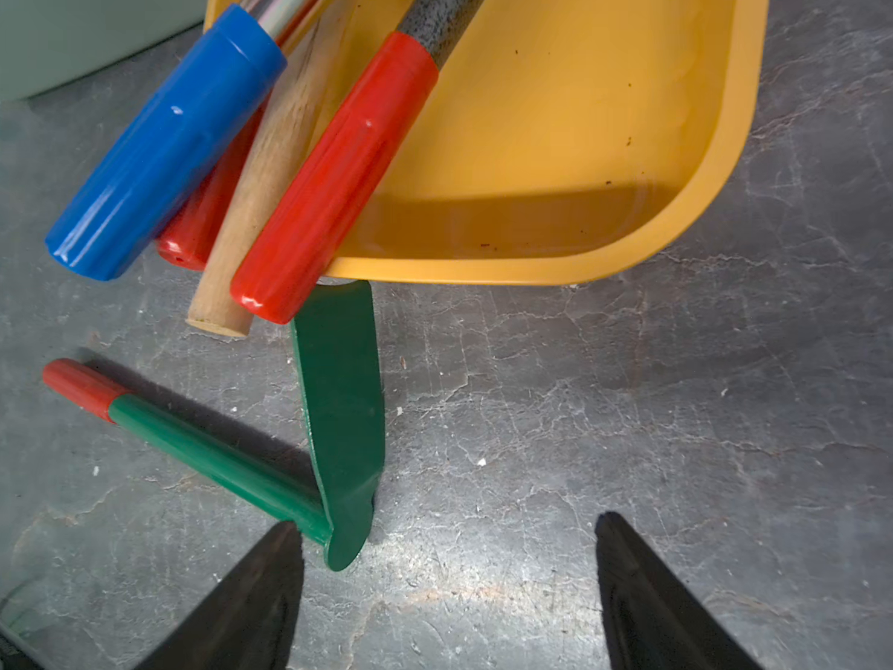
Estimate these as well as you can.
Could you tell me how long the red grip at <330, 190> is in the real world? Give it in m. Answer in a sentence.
My estimate is 0.114 metres.

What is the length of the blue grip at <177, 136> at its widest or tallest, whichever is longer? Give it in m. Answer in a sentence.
It's 0.111 metres long.

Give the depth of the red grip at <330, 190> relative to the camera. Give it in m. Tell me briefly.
0.150 metres or so.

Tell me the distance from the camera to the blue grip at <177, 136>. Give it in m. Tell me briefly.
0.152 metres.

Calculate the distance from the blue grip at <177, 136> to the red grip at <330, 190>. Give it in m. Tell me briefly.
roughly 0.061 metres

